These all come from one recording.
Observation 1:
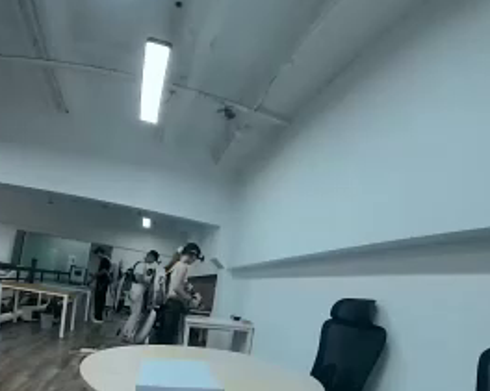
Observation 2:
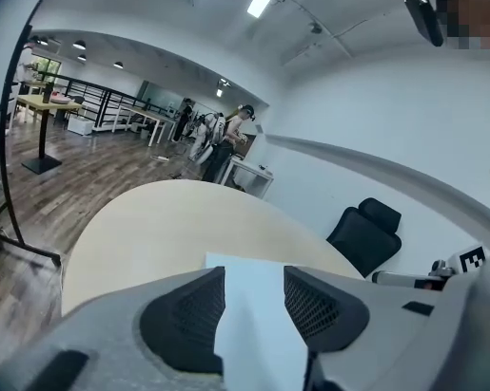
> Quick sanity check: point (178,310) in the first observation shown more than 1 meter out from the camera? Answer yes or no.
yes
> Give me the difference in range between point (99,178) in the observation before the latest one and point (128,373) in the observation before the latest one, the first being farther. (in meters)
about 3.2 meters
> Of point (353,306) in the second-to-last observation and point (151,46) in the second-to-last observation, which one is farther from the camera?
point (151,46) in the second-to-last observation
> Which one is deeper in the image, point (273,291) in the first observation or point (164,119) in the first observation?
point (164,119) in the first observation
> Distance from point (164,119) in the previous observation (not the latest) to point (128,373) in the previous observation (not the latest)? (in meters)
about 3.5 meters
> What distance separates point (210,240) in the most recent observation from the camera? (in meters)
about 0.4 meters
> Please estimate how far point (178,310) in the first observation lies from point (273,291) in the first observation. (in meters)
about 1.1 meters
